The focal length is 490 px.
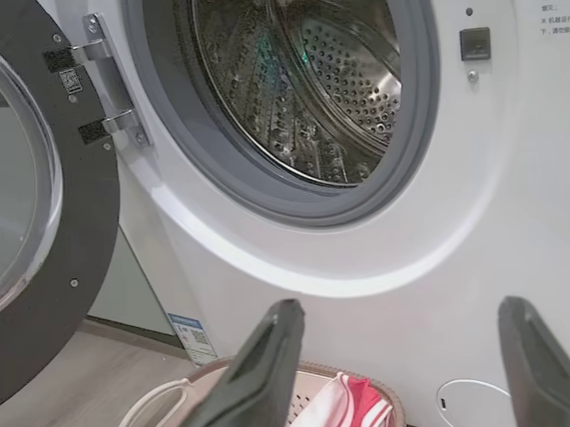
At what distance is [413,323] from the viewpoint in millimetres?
518

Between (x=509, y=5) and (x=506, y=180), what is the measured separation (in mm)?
129

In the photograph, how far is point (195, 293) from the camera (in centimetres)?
73.6

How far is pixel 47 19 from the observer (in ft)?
1.900

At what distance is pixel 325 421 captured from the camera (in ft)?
1.801

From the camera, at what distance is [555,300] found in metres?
0.403

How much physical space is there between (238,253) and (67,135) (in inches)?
8.68

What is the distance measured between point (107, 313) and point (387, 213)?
0.655 metres

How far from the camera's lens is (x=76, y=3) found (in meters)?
0.606

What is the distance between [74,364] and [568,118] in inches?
39.99

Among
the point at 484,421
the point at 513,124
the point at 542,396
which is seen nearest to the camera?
the point at 542,396

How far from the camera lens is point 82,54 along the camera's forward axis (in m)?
0.598

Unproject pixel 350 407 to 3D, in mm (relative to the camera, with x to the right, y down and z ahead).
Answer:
(72, 225, 548)

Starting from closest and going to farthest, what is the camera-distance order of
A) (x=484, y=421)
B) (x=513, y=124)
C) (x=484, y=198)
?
(x=513, y=124)
(x=484, y=198)
(x=484, y=421)

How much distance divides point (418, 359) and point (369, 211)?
0.186 meters

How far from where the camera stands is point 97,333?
113.6cm

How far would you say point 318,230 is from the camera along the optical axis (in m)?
0.567

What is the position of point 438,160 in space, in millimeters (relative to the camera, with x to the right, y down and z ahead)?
(137, -49, 435)

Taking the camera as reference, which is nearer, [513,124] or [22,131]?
[513,124]

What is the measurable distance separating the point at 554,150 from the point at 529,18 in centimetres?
9.6

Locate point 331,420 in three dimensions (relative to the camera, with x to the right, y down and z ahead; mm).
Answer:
(50, 240, 550)

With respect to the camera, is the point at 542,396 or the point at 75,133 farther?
the point at 75,133

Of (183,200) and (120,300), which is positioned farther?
(120,300)
